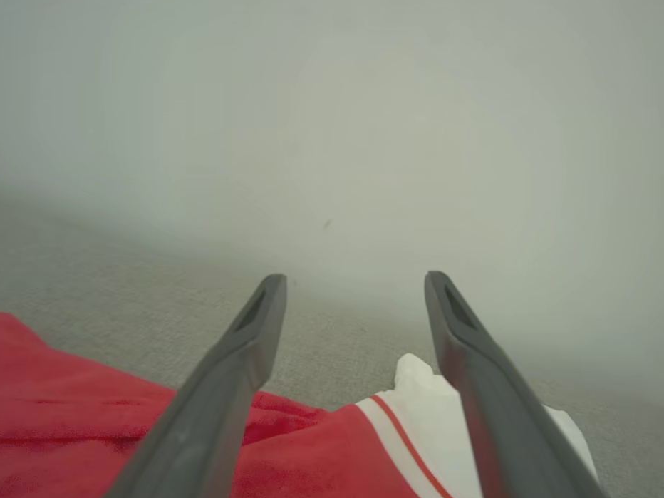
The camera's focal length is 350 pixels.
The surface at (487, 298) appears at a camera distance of 37 centimetres.
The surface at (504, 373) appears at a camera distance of 7 centimetres.
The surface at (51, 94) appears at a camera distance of 43 centimetres.
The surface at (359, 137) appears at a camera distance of 34 centimetres.
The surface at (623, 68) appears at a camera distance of 25 centimetres.
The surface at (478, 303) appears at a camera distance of 37 centimetres.
